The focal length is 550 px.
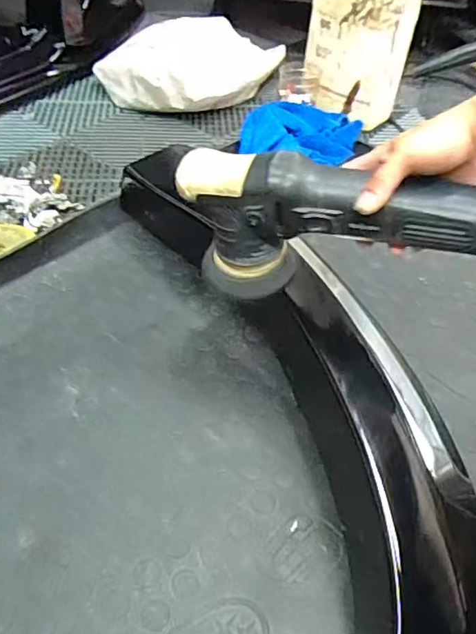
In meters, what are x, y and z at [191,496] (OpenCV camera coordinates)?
(-0.046, 0.178, 0.546)

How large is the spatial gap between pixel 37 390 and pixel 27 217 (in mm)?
299

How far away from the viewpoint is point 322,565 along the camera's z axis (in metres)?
0.501

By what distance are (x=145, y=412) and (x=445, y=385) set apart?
0.356m

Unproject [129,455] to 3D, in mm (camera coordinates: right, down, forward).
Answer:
(-112, 143, 566)

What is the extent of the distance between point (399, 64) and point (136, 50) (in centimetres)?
52.4

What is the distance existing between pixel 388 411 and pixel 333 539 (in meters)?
0.132

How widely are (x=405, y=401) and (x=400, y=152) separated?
24.2cm

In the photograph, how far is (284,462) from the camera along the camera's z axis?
575mm

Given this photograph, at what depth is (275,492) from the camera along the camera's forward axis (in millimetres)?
552

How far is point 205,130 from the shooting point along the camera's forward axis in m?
1.035

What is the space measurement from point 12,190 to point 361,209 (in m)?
0.582

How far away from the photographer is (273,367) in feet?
2.154

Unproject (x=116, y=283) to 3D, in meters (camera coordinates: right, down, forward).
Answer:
(-0.164, -0.044, 0.744)

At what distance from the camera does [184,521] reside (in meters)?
0.526

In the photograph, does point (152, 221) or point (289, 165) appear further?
point (152, 221)

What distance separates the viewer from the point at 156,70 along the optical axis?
3.706 feet

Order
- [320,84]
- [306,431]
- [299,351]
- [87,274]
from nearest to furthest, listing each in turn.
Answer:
[306,431], [299,351], [87,274], [320,84]

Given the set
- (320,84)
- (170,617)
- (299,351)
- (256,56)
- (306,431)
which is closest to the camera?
(170,617)

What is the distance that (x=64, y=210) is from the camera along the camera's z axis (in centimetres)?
82.7

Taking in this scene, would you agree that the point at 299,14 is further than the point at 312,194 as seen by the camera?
Yes

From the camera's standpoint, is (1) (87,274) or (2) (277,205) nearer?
(2) (277,205)

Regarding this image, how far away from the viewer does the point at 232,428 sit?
59.9 cm
